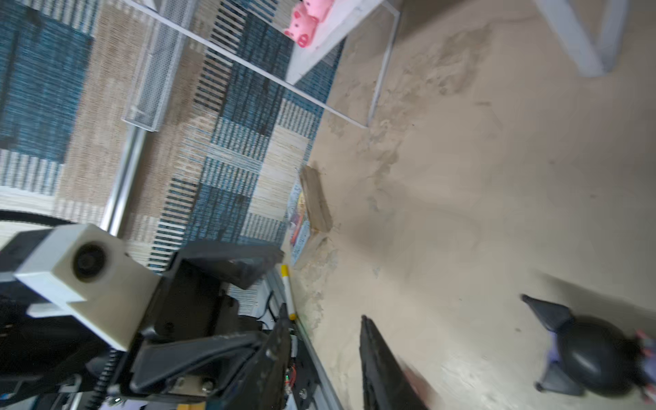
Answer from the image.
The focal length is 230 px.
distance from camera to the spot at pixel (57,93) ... 18.6 inches.
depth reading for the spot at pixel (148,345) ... 5.9 inches.
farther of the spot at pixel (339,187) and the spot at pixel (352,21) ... The spot at pixel (339,187).
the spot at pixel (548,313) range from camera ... 5.8 inches.
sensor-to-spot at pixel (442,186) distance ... 10.3 inches.
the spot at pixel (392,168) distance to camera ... 13.4 inches.
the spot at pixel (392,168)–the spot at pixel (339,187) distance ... 5.5 inches.
